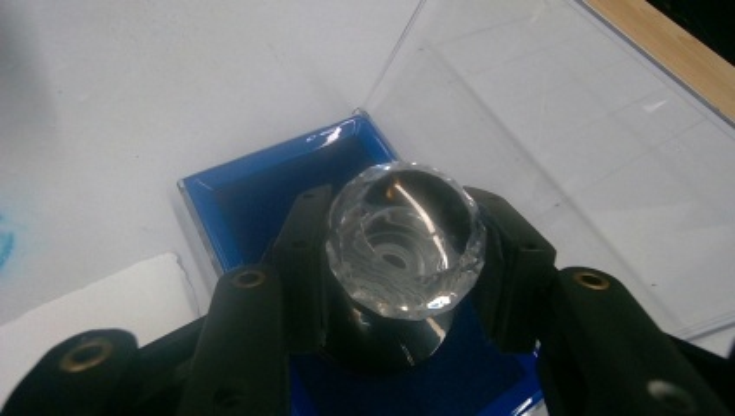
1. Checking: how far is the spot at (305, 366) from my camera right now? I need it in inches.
5
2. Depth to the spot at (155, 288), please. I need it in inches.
5
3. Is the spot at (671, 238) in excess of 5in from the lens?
yes
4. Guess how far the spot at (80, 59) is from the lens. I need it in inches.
7
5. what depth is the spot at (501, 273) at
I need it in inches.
3
